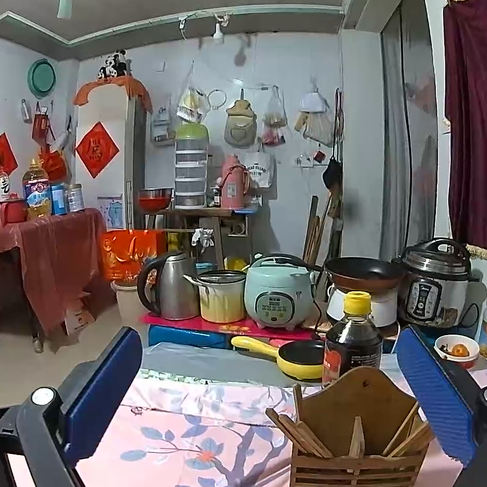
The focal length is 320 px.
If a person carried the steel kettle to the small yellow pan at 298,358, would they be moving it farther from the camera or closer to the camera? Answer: closer
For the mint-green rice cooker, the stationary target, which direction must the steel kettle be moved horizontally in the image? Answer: right
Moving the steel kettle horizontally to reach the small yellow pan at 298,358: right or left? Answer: right
